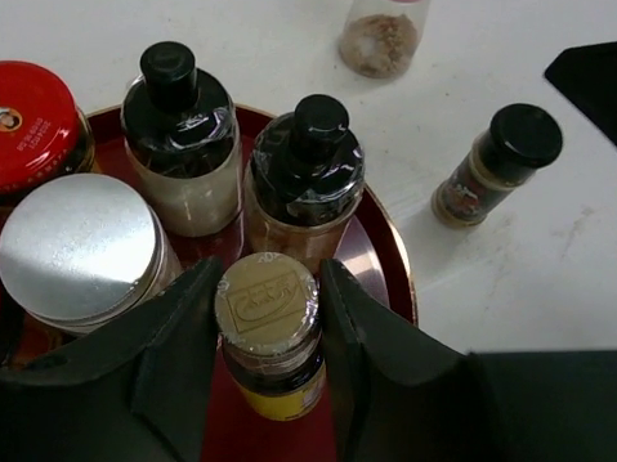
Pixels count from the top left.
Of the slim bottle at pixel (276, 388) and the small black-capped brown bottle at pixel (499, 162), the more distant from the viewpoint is the small black-capped brown bottle.
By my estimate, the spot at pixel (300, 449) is 303 mm from the camera.
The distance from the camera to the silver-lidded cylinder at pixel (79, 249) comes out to 179 mm.
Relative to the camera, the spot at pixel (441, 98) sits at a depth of 409 mm.
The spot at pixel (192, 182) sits 264 mm from the camera.
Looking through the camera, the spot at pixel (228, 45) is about 405 mm away.
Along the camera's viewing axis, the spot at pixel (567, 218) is 383 mm out.
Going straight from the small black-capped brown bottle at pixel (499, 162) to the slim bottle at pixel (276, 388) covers 201 mm.
